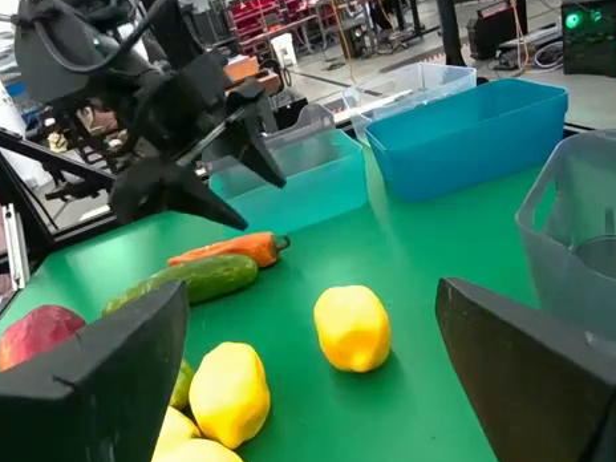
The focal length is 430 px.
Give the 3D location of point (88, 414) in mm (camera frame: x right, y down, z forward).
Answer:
(-32, 27, 61)

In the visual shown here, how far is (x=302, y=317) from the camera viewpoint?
1.341 ft

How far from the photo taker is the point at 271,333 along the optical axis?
0.40 meters

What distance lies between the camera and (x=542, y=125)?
0.50 metres

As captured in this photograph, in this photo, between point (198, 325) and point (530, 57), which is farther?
point (530, 57)

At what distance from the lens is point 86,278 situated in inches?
26.16

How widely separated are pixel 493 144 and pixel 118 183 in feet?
1.28

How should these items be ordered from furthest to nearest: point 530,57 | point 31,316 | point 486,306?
point 530,57
point 31,316
point 486,306

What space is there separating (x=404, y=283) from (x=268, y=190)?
202mm

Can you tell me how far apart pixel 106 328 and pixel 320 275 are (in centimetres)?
39.0

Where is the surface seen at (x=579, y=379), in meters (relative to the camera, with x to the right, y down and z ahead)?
(0.039, 0.021, 0.067)

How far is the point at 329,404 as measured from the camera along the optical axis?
0.31m

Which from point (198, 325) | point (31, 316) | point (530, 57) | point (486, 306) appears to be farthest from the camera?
point (530, 57)

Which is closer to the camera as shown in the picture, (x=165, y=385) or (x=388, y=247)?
(x=165, y=385)

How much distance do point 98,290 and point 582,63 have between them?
162.46 inches

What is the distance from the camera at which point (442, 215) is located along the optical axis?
49.9 centimetres

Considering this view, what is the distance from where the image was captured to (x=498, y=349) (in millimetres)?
85

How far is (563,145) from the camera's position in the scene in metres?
0.34

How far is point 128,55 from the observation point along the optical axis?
34.8 cm

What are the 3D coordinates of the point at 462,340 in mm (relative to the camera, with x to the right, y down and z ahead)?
(33, 24, 98)

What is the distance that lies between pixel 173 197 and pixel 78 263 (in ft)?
1.59

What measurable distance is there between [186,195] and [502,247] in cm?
29.0

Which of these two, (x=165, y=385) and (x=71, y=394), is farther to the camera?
(x=165, y=385)
